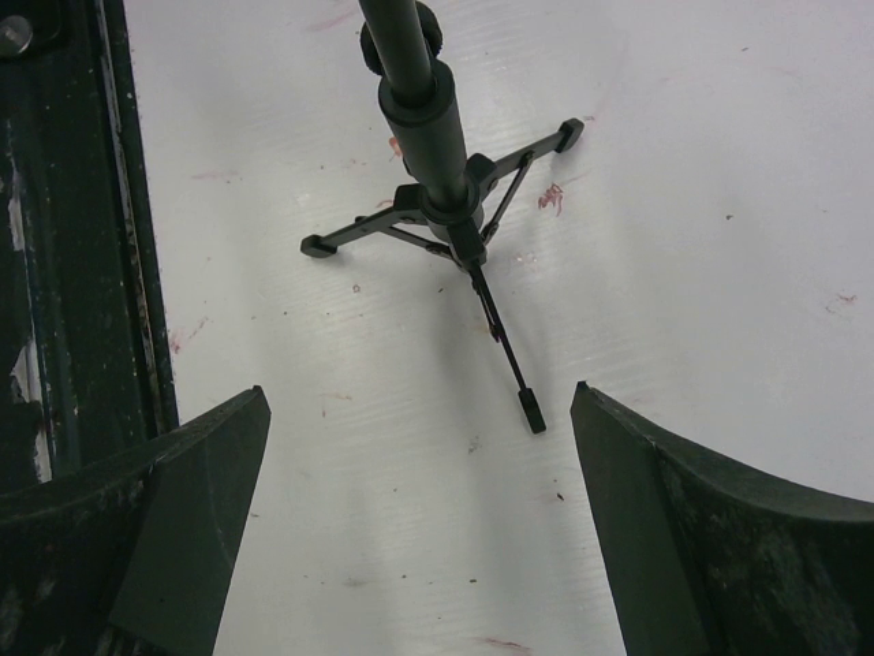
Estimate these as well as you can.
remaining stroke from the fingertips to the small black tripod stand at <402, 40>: 3.2 centimeters
